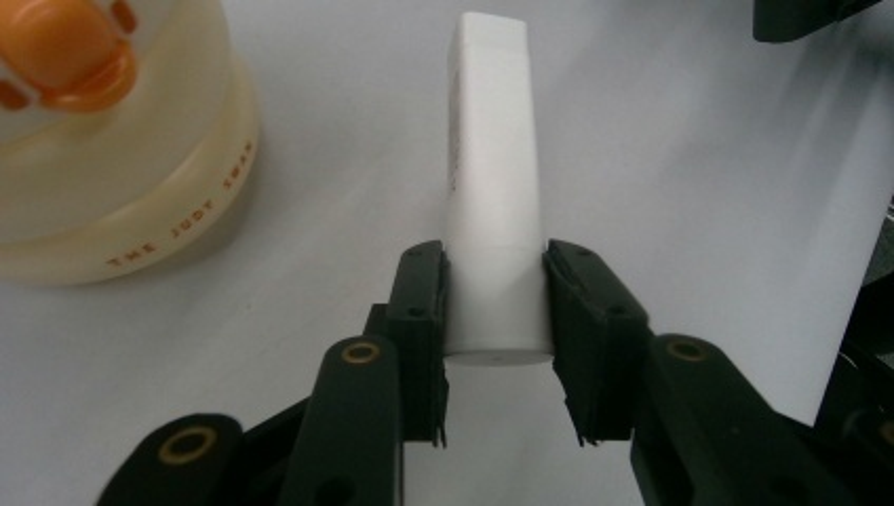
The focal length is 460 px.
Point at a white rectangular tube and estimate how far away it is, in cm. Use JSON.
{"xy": [498, 308], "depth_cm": 8.0}
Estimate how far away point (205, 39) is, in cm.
11.2
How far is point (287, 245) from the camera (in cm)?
15.7
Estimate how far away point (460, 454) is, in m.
0.14
